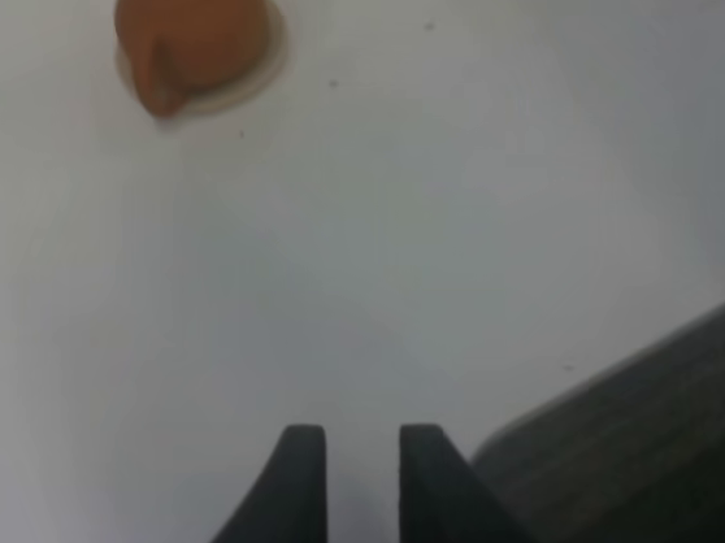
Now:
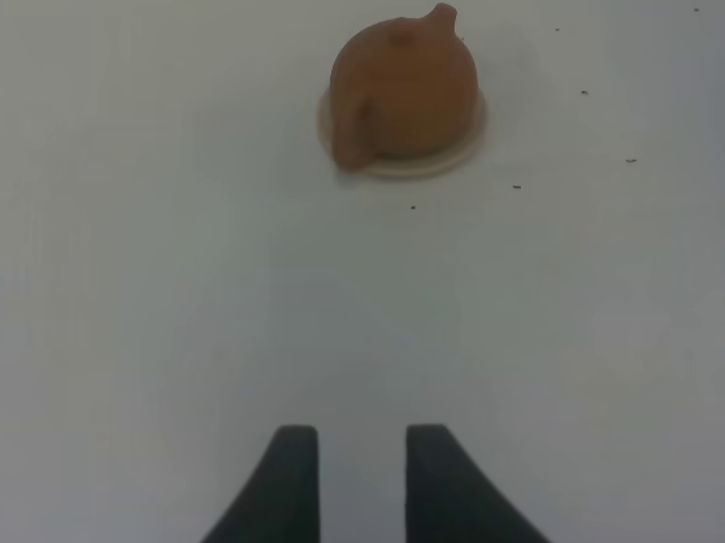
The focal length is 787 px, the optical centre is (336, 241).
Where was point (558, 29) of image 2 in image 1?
out of view
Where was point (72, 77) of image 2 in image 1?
out of view
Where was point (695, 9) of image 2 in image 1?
out of view
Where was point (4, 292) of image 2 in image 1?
out of view
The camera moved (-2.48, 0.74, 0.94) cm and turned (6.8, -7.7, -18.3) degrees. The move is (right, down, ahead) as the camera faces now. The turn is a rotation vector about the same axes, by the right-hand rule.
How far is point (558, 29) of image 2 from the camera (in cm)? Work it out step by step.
Same point in image 1: out of view, so can't triangulate
Depth ≈ 52.9 cm
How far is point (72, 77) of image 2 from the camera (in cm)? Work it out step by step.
Same point in image 1: out of view, so can't triangulate
Depth ≈ 55.7 cm
